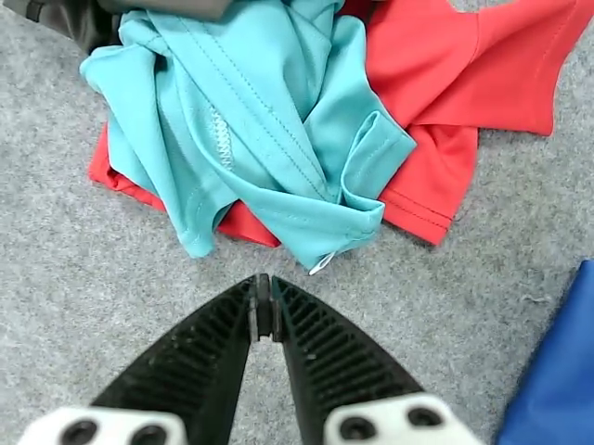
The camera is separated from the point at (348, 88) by nineteen centimetres.
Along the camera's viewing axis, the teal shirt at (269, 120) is eighteen centimetres out.
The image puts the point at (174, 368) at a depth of nine centimetres.
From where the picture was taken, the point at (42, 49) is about twenty-four centimetres away.
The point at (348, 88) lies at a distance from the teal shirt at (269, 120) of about four centimetres.
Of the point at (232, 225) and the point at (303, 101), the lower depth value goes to the point at (303, 101).
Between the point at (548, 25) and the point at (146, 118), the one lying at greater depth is the point at (548, 25).
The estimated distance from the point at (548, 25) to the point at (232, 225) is twenty centimetres.
